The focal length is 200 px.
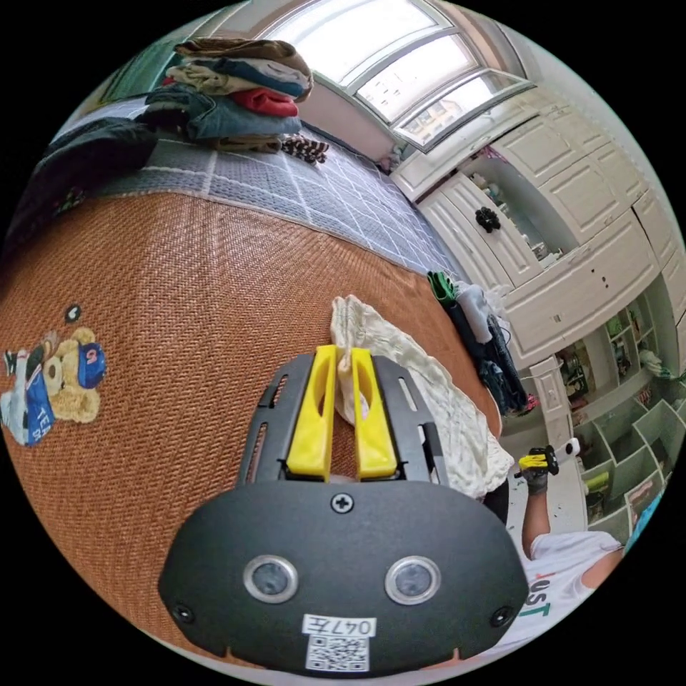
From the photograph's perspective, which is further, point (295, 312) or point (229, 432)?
point (295, 312)

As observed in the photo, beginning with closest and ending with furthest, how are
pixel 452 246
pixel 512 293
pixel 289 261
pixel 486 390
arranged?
pixel 289 261, pixel 486 390, pixel 512 293, pixel 452 246

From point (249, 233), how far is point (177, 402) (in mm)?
282

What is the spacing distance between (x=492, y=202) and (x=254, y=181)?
81.53 inches

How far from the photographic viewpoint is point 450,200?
1523 millimetres

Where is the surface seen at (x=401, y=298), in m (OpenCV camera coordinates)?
(0.169, -0.153, 0.581)

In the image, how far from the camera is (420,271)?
890 millimetres

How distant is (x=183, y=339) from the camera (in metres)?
0.166

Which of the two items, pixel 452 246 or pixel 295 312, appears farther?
pixel 452 246

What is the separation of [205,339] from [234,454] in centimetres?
12.0

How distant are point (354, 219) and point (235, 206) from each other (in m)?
0.481

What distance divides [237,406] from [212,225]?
272mm

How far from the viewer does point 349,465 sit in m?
0.225

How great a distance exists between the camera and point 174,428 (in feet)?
0.431

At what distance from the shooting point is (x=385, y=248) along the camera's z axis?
70.9 centimetres

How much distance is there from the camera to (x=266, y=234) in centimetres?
30.8

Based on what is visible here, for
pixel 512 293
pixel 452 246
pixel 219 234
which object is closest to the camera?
pixel 219 234

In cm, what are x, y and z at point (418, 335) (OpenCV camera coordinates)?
(20.8, -3.9, 55.0)

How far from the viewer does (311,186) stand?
0.544 metres

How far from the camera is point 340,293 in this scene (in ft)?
1.258

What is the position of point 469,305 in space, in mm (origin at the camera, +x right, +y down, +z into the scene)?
(557, -196, 793)

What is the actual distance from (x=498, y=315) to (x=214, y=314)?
182.5cm

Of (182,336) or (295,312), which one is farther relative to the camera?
(295,312)
